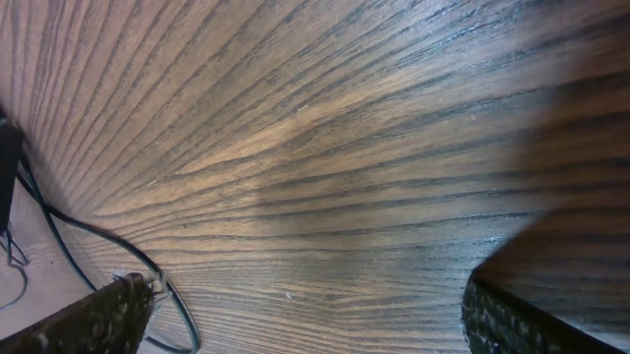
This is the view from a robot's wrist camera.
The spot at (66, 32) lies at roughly 0.16 m from the camera.
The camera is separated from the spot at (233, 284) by 0.17 m.
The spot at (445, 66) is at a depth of 0.08 m.
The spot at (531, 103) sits 0.07 m from the camera.
